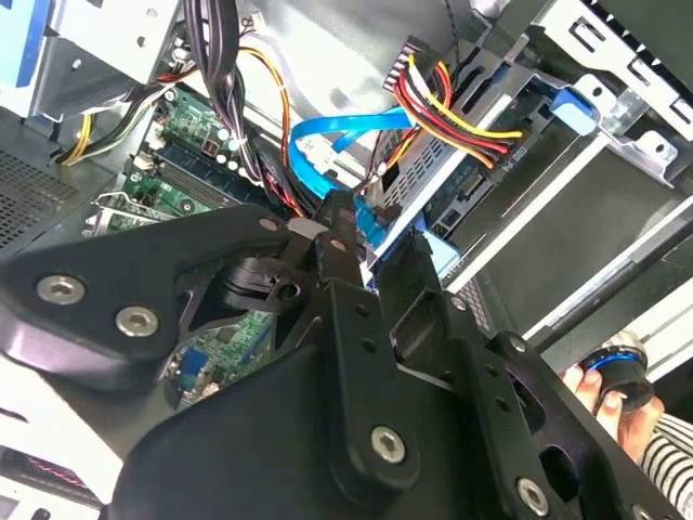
For this image, determine the depth of point 388,445. Answer in mm. Answer: 63
What's the depth to point 655,153? Answer in mm. Answer: 164
Quick sanity check: point 597,120 more than 300 millimetres out from the camera? (Y/N) Answer: N
Estimate, in the real 3D scene, the distance from point 665,294 to point 683,430. Answer in mm. Answer: 676
How far away from the viewer does point 683,430 sit? Answer in mm. Answer: 665
Find the distance between point 283,102 and the camera. Answer in mm. Answer: 287
How far apart are point 114,57 and point 597,120 in real space, point to point? Answer in mm. Answer: 177
